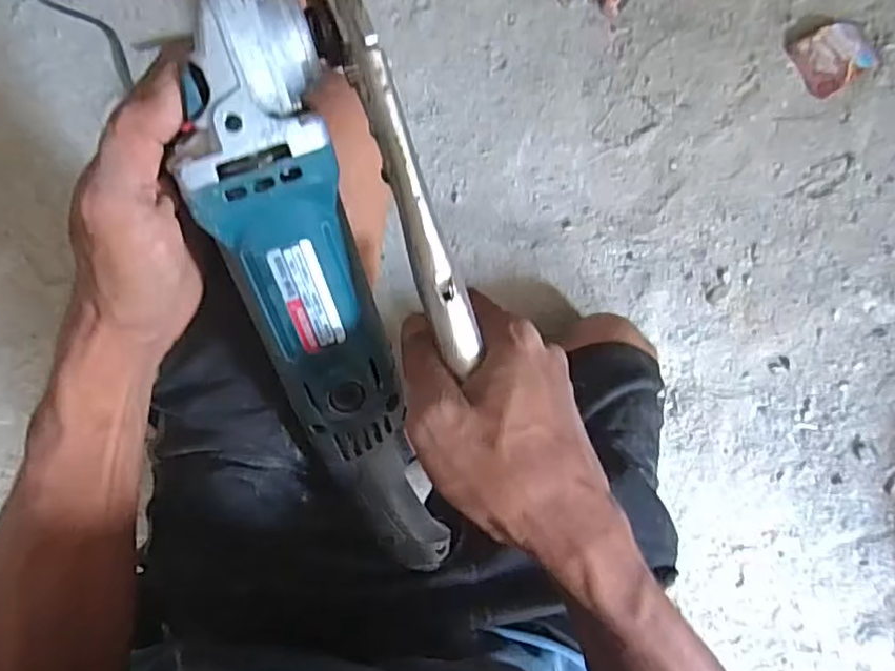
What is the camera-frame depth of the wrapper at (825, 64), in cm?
80.6
